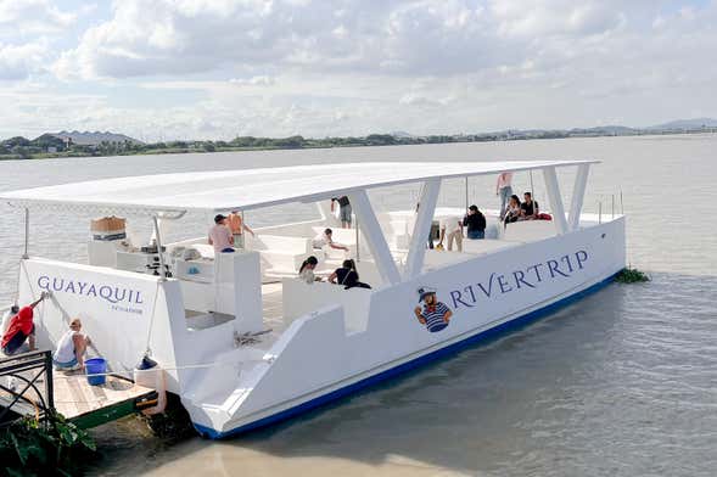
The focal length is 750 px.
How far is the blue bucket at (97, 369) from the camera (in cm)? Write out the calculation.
Edge pixels: (96, 356), (96, 386)
Actual size ≈ 34.0 cm
Apparent size = 386 - 356 = 30 px
Depth = focal length * actual size / apparent size = 750 * 34.0 / 30 = 850.0 cm
